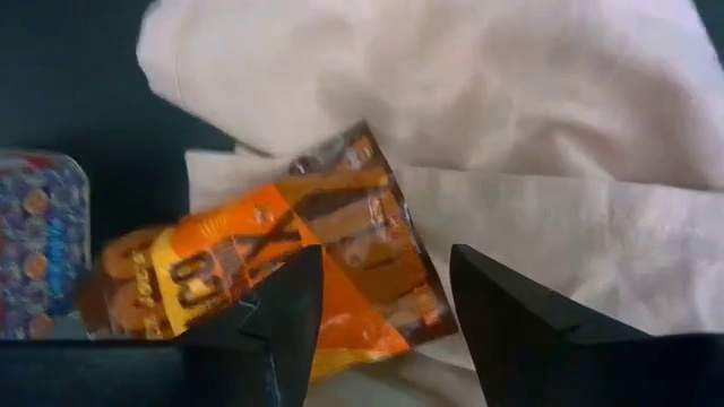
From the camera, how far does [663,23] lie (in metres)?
0.10

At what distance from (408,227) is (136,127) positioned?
0.365 feet

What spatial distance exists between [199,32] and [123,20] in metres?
0.04

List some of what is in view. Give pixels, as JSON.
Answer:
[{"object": "orange-brown packet", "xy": [272, 266]}]

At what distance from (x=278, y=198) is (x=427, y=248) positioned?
5.4cm

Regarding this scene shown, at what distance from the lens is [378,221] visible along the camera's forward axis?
0.11 metres

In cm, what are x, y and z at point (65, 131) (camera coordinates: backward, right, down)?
(-14.2, -11.5, -2.7)

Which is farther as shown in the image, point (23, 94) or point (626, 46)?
point (23, 94)

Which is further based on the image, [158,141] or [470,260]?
[158,141]

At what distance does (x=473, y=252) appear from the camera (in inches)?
3.86

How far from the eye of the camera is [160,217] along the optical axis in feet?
0.48

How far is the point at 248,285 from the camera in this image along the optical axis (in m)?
0.12

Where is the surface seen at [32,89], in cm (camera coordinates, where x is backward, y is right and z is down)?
(-13.9, -12.5, -4.2)

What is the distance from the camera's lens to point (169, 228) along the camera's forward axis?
13.4 cm

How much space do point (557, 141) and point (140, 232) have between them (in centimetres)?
15.3

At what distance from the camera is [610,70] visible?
10.7cm

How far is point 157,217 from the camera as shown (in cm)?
14.7

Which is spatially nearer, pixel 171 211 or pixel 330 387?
pixel 330 387
